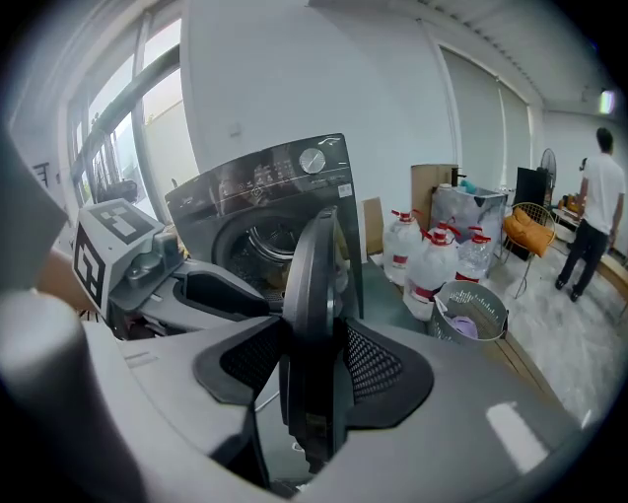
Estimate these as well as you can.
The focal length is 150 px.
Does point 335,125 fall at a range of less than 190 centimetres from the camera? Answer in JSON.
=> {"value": true}
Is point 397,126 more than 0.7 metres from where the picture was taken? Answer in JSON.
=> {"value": true}
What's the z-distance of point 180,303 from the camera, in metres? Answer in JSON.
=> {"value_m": 0.098}
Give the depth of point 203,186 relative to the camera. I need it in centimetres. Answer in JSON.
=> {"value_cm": 33.7}
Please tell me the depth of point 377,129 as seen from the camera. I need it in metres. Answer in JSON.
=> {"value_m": 0.853}
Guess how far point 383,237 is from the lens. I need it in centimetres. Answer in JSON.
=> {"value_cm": 98.7}
